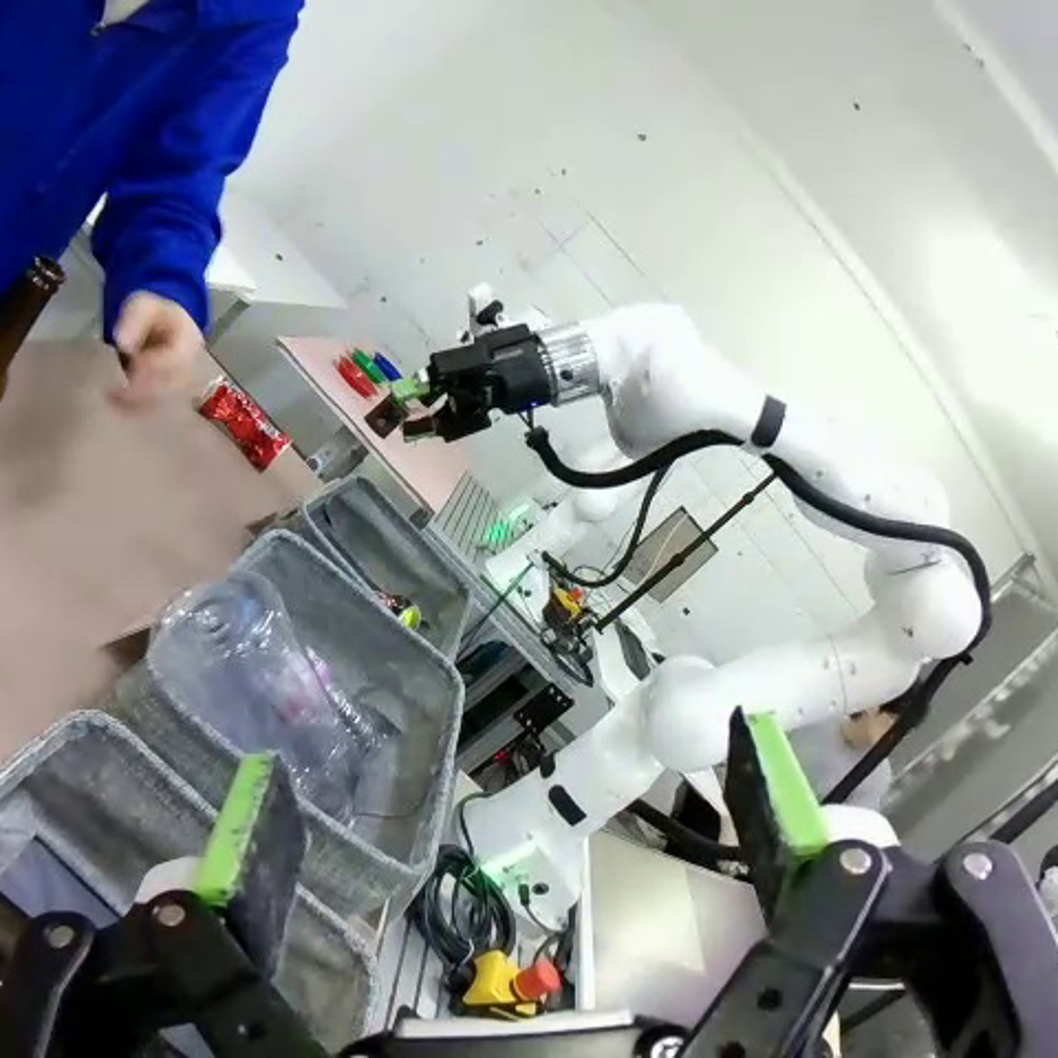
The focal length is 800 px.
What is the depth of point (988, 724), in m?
2.704
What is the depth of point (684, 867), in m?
1.245
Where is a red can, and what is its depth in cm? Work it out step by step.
Position in the image: (243, 424)
Edges: (211, 393), (277, 459)
Size in pixels = sqrt((277 - 211)^2 + (459 - 393)^2) = 93 px
Real size: about 11.7 cm
Distance = focal length * real size / size in pixels = 800 * 11.7 / 93 = 100.6 cm
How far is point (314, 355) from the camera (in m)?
2.070
